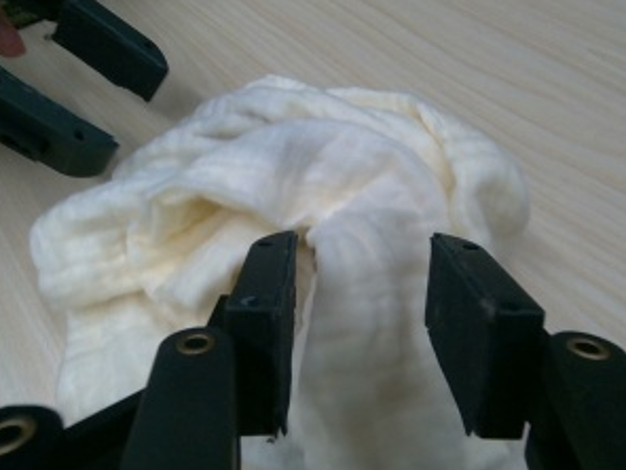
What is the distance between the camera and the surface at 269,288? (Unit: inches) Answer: 3.0 inches
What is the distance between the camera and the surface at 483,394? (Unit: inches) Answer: 2.8 inches
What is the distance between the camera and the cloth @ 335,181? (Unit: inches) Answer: 5.0 inches
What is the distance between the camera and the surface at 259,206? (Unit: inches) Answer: 4.8 inches
